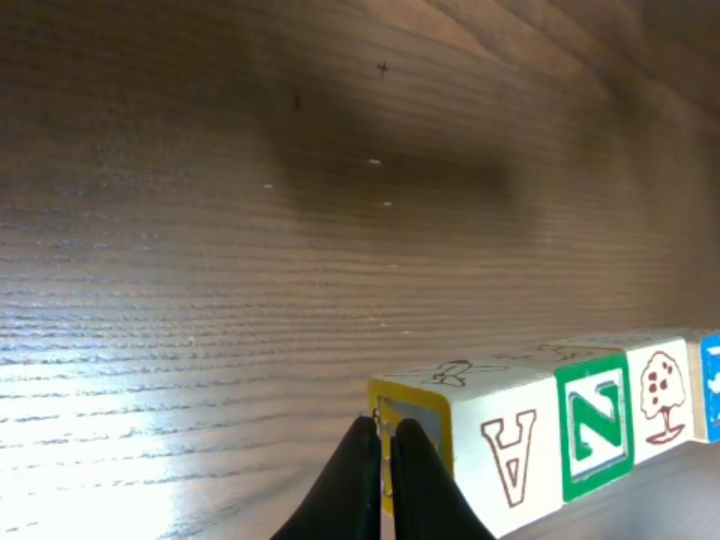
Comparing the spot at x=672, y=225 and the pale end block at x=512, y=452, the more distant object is the spot at x=672, y=225.
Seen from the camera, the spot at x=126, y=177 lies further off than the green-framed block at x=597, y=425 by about 0.044m.
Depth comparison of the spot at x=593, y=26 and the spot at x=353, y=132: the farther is the spot at x=593, y=26.
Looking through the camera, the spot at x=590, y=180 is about 0.265m away.
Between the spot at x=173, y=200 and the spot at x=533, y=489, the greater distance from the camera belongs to the spot at x=173, y=200.
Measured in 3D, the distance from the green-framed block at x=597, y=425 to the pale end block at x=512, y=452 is 0.028m.
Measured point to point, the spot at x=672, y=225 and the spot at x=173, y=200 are 0.319m apart.
